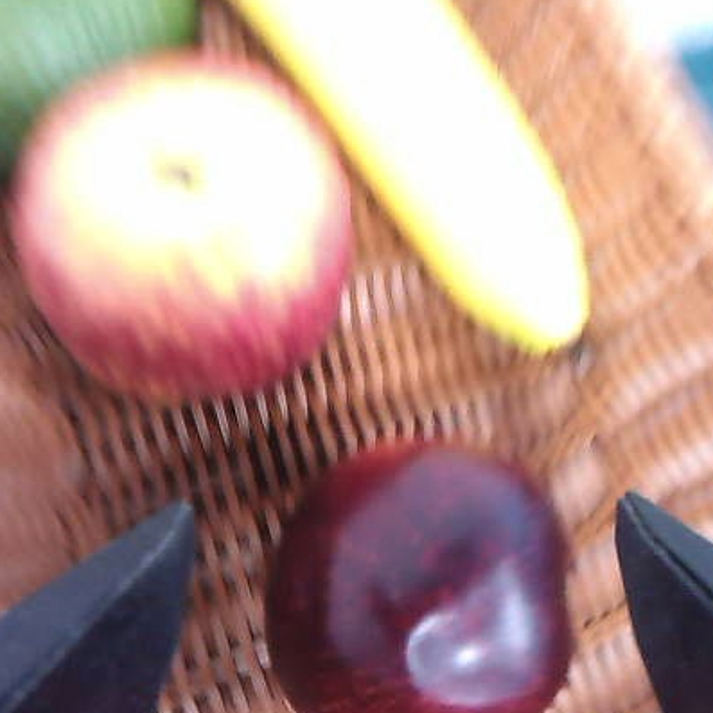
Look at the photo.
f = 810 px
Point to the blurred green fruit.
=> column 45, row 33
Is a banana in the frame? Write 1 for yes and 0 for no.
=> 1
